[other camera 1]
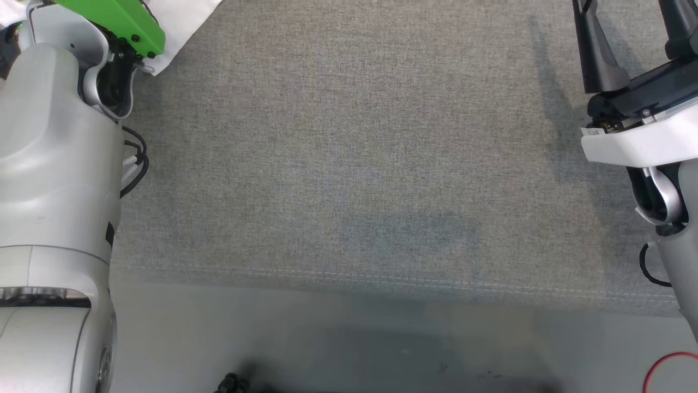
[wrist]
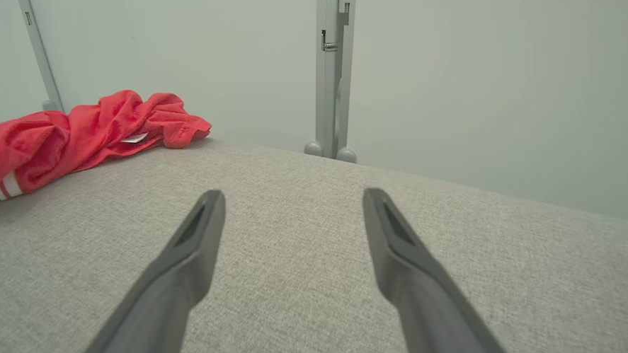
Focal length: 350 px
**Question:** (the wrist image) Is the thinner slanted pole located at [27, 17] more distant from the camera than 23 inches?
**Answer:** yep

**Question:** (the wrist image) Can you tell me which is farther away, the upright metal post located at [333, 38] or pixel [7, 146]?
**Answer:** The upright metal post located at [333, 38] is further.

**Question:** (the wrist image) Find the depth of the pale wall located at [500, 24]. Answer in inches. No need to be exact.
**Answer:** 19 inches.

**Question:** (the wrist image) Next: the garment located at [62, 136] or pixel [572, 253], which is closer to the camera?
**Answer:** The nearer one is pixel [572, 253].

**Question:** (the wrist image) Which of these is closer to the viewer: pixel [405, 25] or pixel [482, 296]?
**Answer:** Pixel [482, 296].

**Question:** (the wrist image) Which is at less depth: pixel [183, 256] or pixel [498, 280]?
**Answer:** Pixel [183, 256] is the nearer one.

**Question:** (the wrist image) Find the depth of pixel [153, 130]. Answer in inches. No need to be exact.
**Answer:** 14 inches from the camera.

